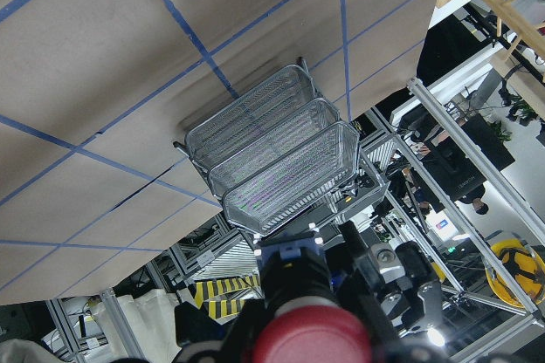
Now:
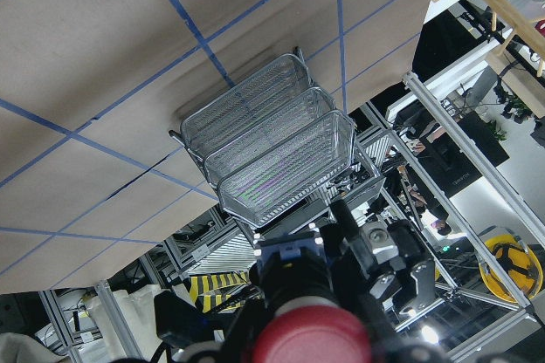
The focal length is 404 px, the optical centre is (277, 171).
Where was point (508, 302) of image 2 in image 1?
[515, 307]
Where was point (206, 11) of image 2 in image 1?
[210, 26]
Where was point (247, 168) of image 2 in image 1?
[252, 180]
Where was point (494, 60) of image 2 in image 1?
[499, 63]
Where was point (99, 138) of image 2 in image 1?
[103, 151]
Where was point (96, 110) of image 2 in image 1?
[100, 124]
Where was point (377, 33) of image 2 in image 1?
[381, 41]
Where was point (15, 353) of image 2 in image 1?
[21, 360]
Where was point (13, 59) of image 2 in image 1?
[18, 78]
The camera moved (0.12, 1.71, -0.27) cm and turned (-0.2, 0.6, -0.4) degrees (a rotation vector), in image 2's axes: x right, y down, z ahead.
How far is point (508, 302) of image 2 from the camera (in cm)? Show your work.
Same point in image 1: (515, 307)
Lens distortion: small
Without the rotation = (515, 307) rotated by (0.2, -0.6, 0.4) degrees = (508, 306)
Disparity in y = 306 − 302 = 4 px, too small to triangulate
Estimated depth ≈ 176.6 cm
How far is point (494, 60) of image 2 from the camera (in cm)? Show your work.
Same point in image 1: (499, 63)
Lens distortion: small
Without the rotation = (499, 63) rotated by (0.2, -0.6, 0.4) degrees = (494, 64)
Disparity in y = 64 − 60 = 4 px, too small to triangulate
Estimated depth ≈ 202.3 cm
